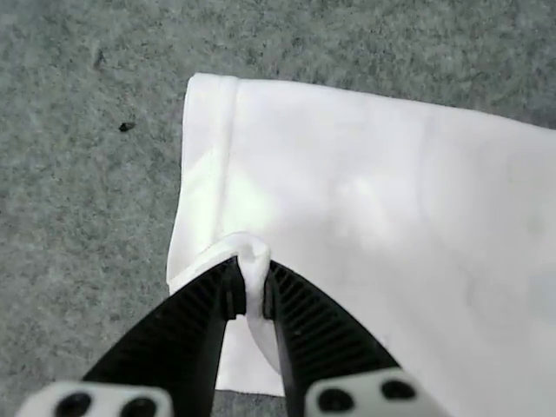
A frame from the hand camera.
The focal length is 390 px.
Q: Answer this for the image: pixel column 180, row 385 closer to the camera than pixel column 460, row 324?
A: Yep
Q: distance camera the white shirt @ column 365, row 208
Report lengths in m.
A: Approximately 0.170 m
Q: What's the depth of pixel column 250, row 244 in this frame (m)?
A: Approximately 0.139 m
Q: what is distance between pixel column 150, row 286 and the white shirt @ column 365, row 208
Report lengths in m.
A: Approximately 0.100 m
